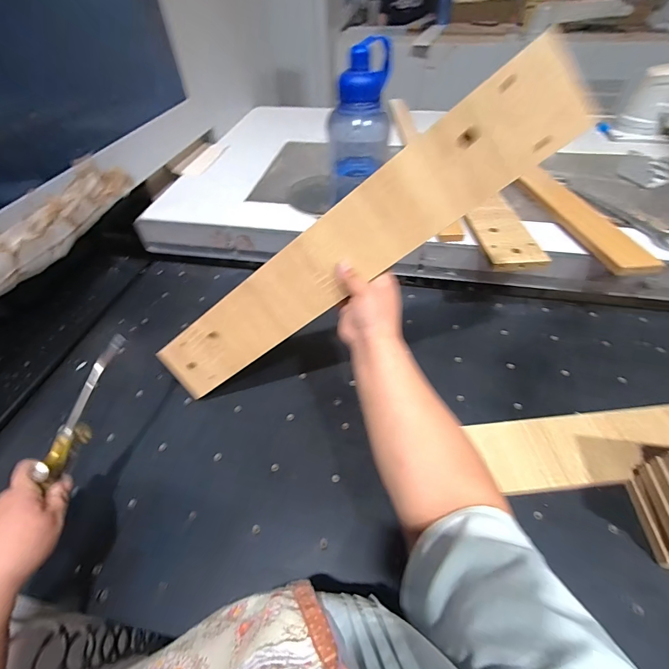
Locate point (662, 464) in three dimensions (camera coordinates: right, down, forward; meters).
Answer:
(0.372, 0.147, 0.395)

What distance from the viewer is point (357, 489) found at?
43.9 cm

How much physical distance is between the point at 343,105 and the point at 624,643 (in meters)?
0.723

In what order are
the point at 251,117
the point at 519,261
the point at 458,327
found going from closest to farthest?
the point at 519,261 → the point at 458,327 → the point at 251,117

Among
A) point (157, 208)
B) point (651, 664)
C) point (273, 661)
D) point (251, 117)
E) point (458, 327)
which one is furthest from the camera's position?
point (251, 117)

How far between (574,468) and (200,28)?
1150mm

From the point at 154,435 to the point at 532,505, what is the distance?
511 millimetres

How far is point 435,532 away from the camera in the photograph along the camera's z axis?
0.283 metres

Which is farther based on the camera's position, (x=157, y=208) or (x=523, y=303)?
(x=157, y=208)

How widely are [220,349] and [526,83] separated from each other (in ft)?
1.461

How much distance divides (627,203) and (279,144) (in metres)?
0.801

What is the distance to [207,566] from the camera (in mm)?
397

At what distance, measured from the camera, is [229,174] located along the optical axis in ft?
2.636

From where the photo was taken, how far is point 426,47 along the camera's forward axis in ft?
6.285

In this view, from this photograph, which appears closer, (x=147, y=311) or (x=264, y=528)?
(x=264, y=528)

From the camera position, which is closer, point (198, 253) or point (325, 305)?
point (325, 305)

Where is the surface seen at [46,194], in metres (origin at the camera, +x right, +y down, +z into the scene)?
(-0.435, -0.211, 0.524)

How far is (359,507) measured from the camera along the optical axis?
0.425m

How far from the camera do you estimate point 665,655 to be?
1.116 feet

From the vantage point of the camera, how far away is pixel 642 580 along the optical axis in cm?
37.7

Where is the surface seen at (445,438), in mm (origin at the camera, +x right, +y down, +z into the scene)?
(105, 98, 328)

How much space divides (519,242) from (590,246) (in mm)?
117

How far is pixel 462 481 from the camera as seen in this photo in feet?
1.004
